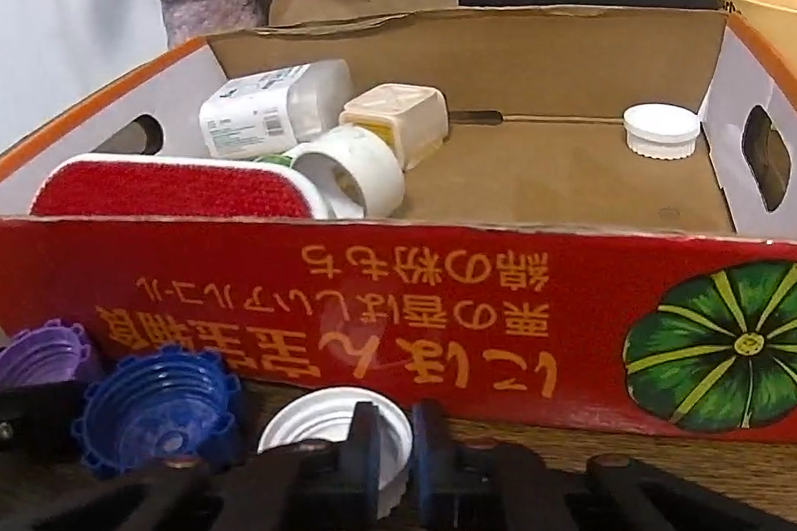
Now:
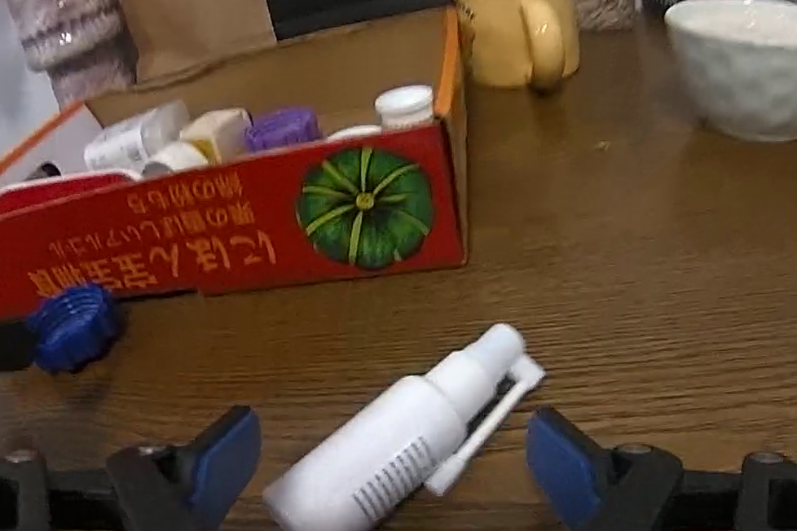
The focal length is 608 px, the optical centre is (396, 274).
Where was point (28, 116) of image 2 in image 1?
[130, 44]
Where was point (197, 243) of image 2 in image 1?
[418, 344]
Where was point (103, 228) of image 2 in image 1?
[244, 281]
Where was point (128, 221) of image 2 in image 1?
[294, 283]
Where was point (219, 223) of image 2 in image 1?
[475, 324]
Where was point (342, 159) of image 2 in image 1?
[748, 277]
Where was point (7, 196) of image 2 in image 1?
[78, 176]
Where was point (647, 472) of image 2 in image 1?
on the gripper
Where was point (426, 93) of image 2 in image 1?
[691, 120]
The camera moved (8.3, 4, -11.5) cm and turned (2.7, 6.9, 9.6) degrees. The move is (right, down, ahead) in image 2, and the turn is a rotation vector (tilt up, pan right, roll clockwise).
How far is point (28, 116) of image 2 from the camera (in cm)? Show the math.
In image 1: (130, 44)
Lens distortion: too large to triangulate
Depth by eye ≈ 79.7 cm
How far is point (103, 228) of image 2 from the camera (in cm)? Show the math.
In image 1: (244, 281)
Lens distortion: too large to triangulate
Depth by eye ≈ 27.0 cm
